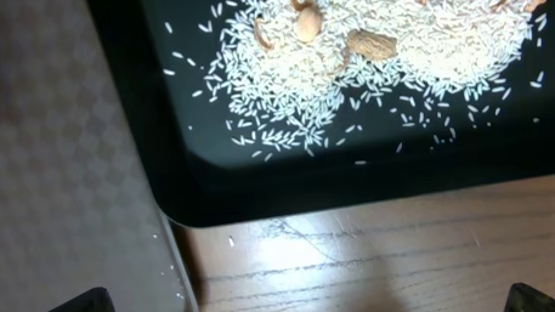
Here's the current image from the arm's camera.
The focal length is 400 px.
* **depth reading for the spot at 215,196 (millimetres):** 259
* **estimated depth of the spot at 4,282 (millimetres):** 312
* **black tray position in the image:** 403,185
